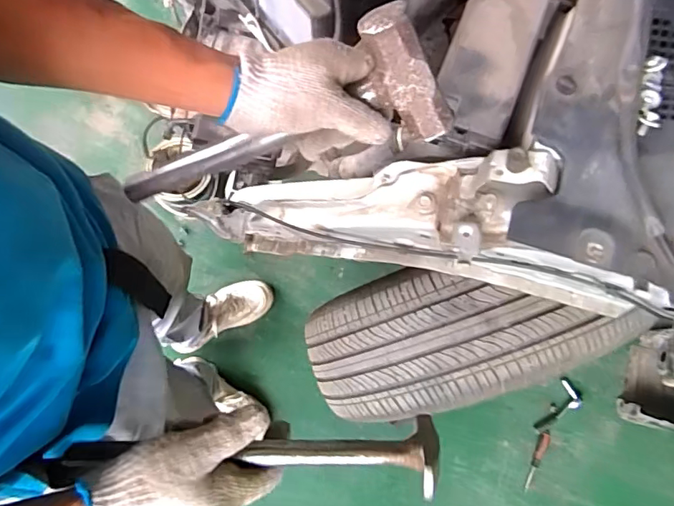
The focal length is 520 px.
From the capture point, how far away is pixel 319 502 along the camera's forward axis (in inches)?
48.89

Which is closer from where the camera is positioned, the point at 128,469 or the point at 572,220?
the point at 128,469

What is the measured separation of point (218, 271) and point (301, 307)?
241mm

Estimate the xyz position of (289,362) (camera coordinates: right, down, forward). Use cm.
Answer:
(-12.2, 28.6, 136.1)

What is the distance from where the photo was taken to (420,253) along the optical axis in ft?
1.924

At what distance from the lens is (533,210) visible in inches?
17.47

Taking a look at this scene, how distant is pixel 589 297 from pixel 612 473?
89.0 centimetres

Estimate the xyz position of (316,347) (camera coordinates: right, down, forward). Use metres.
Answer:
(-0.034, 0.163, 0.893)

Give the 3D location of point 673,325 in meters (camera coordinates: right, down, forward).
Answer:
(0.623, 0.133, 0.931)

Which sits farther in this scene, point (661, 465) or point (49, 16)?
point (661, 465)

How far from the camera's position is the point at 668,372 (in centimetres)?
94.1

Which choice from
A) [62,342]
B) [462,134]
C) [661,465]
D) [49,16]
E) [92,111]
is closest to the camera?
[49,16]

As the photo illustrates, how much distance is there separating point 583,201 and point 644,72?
114 millimetres

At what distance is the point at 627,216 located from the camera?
431 mm

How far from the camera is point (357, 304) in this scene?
0.795 meters

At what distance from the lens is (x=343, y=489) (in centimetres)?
124.7

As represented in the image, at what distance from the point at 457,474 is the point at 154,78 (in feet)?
3.814

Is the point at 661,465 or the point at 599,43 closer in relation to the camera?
the point at 599,43

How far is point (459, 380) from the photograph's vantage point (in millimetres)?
710

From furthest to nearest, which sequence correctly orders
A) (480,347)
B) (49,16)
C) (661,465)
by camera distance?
(661,465)
(480,347)
(49,16)

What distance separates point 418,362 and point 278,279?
2.335 ft

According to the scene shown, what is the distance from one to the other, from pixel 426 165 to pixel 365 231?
0.383 ft

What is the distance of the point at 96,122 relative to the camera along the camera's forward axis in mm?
1475
